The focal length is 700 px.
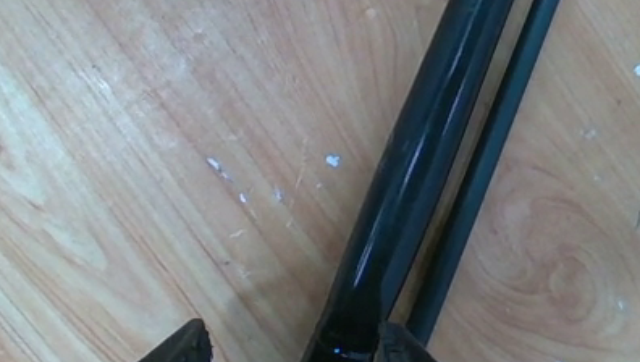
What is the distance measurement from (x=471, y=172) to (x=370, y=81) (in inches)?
1.13

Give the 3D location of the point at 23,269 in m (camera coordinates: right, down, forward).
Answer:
(-0.069, 0.021, 0.162)

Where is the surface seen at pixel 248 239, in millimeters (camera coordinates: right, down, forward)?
(-16, 14, 157)

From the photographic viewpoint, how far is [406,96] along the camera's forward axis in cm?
15.0

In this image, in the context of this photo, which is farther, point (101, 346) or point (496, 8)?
point (101, 346)

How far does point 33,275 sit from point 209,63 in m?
0.065

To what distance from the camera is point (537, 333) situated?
15.7 cm

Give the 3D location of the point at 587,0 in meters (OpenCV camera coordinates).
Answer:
(0.054, -0.036, 0.145)

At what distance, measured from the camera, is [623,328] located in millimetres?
156

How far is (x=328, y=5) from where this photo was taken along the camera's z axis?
148 millimetres

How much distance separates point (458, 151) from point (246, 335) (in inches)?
2.53

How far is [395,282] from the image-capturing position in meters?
0.151

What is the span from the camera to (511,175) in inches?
5.97

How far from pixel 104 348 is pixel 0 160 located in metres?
0.049

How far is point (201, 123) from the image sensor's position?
154 mm

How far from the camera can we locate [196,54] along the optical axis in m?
0.151

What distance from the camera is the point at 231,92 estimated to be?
0.152 m

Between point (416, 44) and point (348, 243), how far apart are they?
1.75 inches
